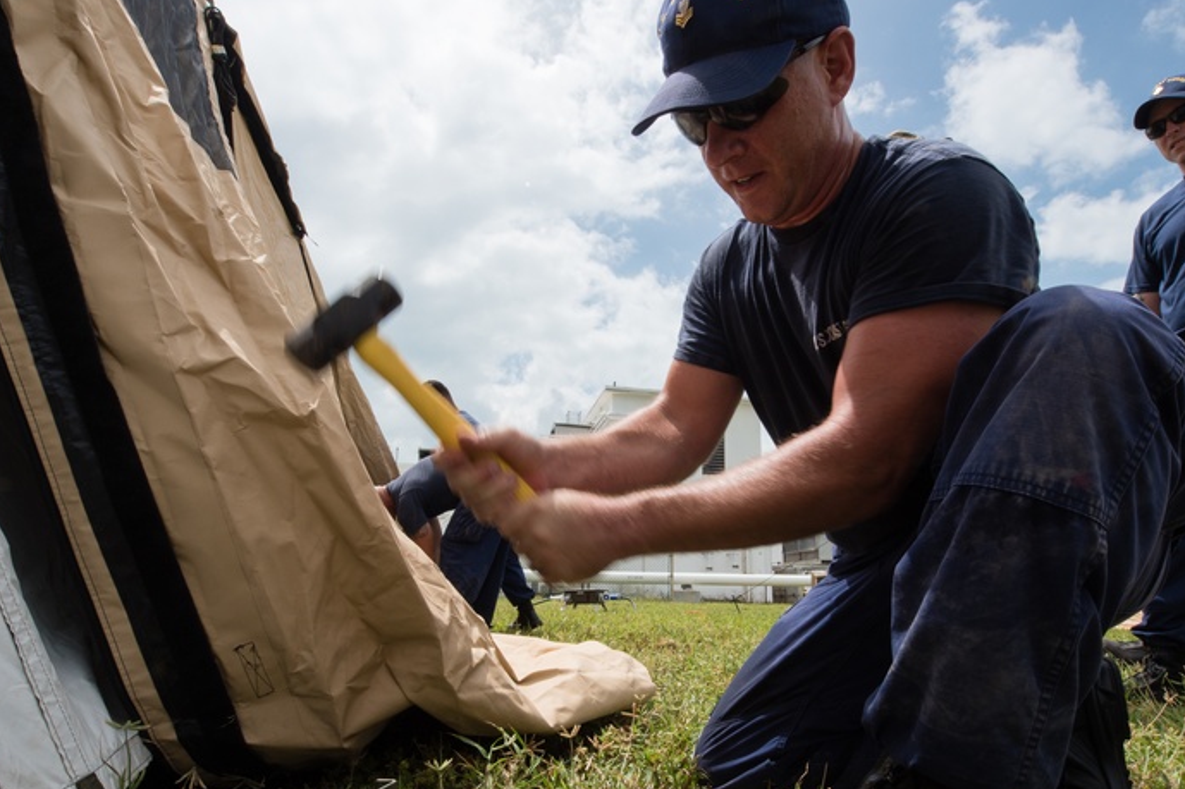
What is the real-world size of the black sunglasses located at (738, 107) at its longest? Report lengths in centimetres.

16.8 centimeters

